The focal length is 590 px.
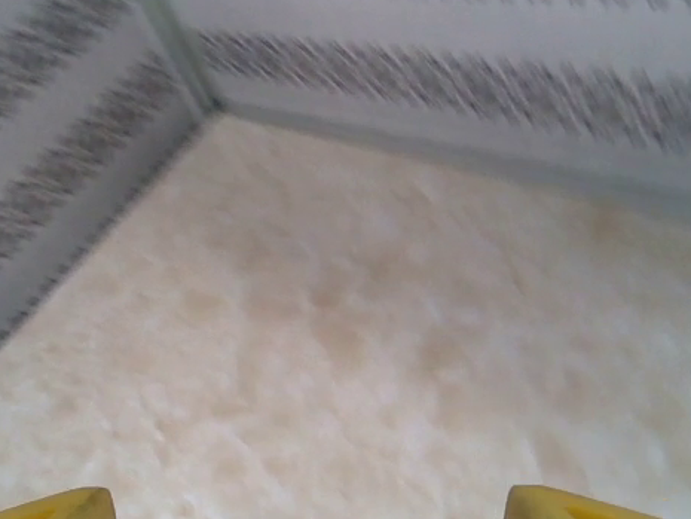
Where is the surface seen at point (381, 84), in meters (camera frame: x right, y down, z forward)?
(0.040, -0.201, 0.690)

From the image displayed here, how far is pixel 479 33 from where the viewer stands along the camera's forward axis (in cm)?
56.8

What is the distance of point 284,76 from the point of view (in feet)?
2.566

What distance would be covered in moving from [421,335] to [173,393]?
25.3 cm

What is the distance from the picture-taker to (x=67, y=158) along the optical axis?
2.528 ft

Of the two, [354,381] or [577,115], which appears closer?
[354,381]

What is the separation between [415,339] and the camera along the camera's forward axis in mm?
534

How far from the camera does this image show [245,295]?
2.054ft

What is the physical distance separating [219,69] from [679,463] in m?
0.743

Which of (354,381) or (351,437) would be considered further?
(354,381)

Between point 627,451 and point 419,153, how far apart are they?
1.277 ft

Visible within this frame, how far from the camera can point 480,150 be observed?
0.664 meters

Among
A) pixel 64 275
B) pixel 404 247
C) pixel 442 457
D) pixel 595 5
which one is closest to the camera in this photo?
pixel 442 457

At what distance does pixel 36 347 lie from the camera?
671 mm

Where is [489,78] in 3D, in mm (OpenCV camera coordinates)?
(142, -179, 598)

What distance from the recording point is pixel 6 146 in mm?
702

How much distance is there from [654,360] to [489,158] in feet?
0.918

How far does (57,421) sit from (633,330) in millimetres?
559

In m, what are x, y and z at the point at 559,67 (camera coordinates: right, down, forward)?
(0.191, -0.172, 0.547)

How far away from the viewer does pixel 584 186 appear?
23.40 inches

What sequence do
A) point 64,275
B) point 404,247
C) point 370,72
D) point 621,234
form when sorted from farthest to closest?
point 64,275
point 370,72
point 404,247
point 621,234

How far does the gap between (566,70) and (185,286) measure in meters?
0.447

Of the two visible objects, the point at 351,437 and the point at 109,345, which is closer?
the point at 351,437
